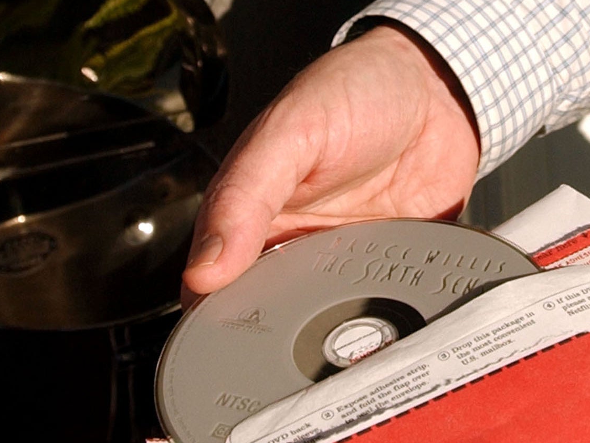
Length of the dvd disc at column 315, row 317 (longest side), in centimeters? Just the number.
Answer:
10.8
